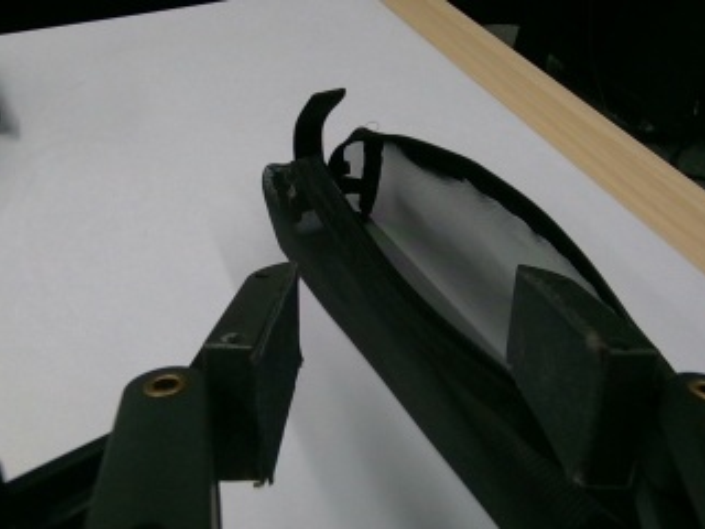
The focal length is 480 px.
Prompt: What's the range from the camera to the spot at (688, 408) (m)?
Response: Looks like 0.062 m.

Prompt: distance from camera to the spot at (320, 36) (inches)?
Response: Somewhere near 17.0 in.

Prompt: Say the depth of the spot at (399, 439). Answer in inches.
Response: It's about 8.1 in away.

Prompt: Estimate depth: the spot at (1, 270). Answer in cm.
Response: I'd say 25.4 cm.

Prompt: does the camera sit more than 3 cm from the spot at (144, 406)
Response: yes

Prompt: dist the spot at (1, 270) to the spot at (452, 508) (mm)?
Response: It comes to 253 mm.

